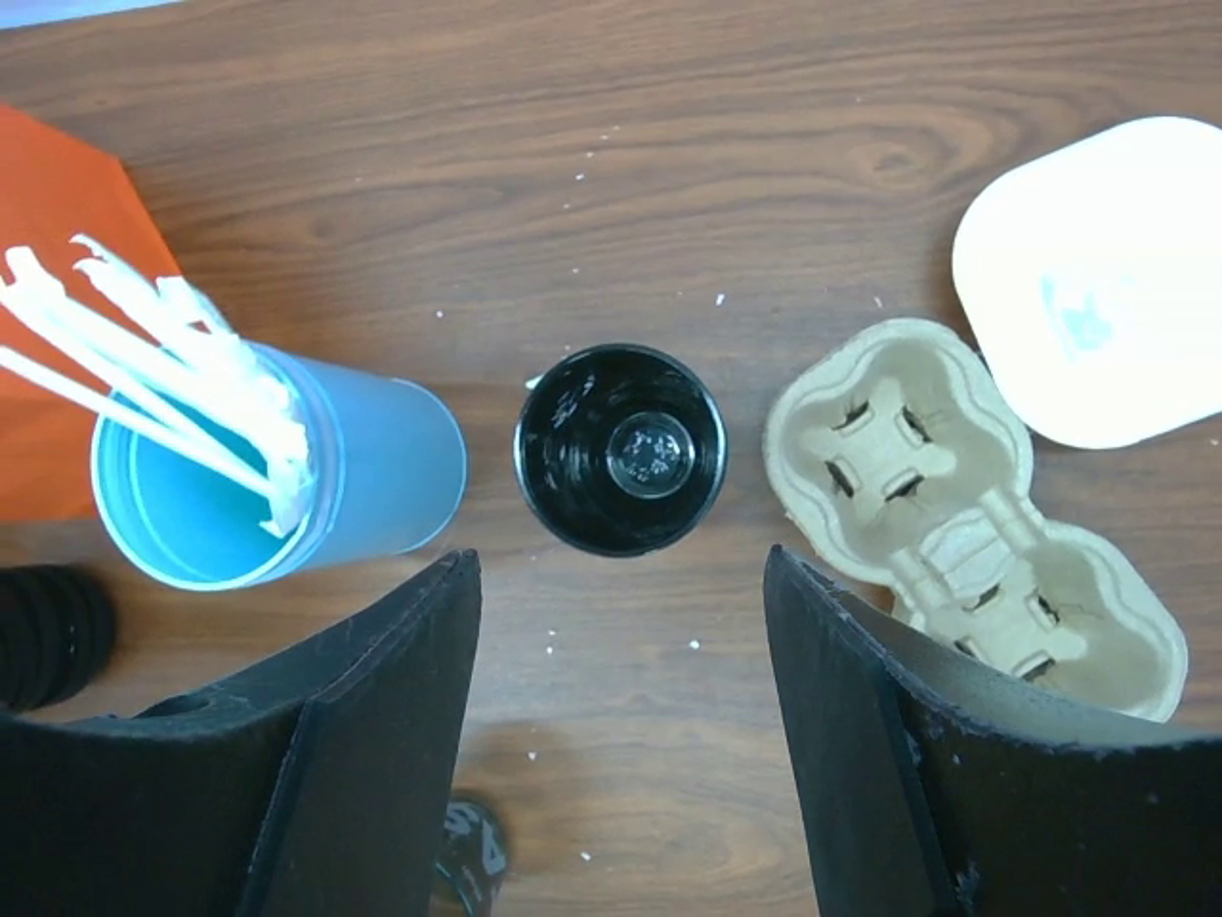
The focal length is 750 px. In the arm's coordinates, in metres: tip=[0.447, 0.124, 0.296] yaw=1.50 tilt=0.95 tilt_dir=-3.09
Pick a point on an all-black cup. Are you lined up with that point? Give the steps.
All-black cup: pixel (621, 449)
Where the gripper would land if it went straight down: (710, 533)
Error right in the image ≈ -0.044 m
Error up in the image ≈ 0.045 m
Image right, in the arm's axes = (cos(yaw), sin(yaw)) = (cos(1.50), sin(1.50)) = (0.071, 0.997)
Image up, in the arm's axes = (-sin(yaw), cos(yaw)) = (-0.997, 0.071)
Move = error right * image right + error up * image up = -0.044 * (0.071, 0.997) + 0.045 * (-0.997, 0.071) = (-0.048, -0.041) m
New position = tip + move = (0.447, 0.124) + (-0.048, -0.041) = (0.399, 0.083) m
Length of the move = sqrt((-0.048)^2 + (-0.041)^2) = 0.063 m
Lined up (within 0.02 m)? 0.063 >= 0.02, so no
